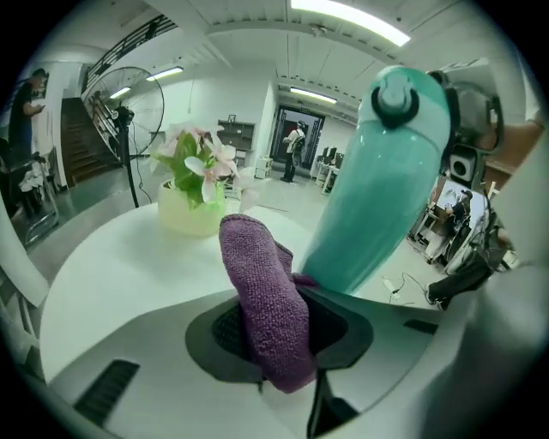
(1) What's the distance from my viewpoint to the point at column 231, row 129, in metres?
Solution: 2.546 m.
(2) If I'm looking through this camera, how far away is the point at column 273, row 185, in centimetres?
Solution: 311.6 cm.
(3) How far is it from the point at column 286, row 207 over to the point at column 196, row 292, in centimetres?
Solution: 215.0 cm.
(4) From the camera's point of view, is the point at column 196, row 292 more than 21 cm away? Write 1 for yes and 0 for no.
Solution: 0
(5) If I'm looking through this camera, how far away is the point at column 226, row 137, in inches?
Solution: 103.6 in.
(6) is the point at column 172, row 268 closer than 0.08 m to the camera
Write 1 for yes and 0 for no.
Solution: 0
